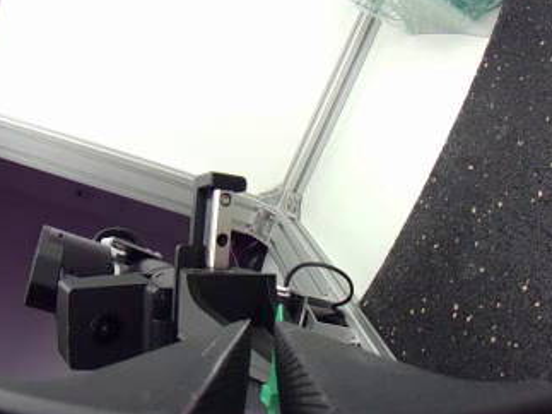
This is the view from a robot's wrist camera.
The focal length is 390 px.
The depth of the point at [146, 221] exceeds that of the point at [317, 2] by 221.9 cm.
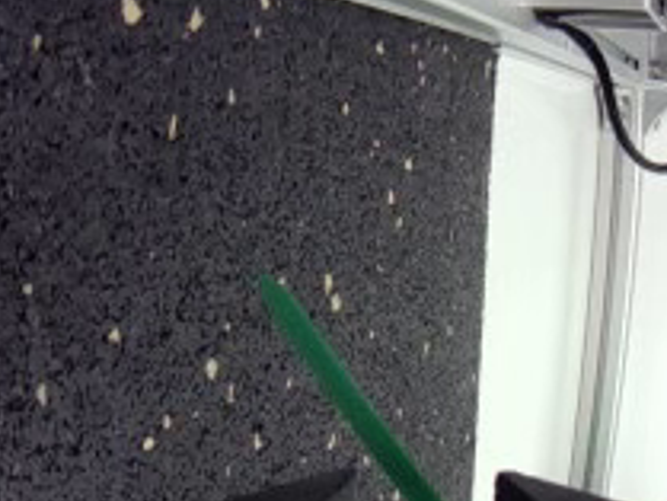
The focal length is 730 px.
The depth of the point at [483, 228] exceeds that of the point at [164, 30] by 19.2 cm.
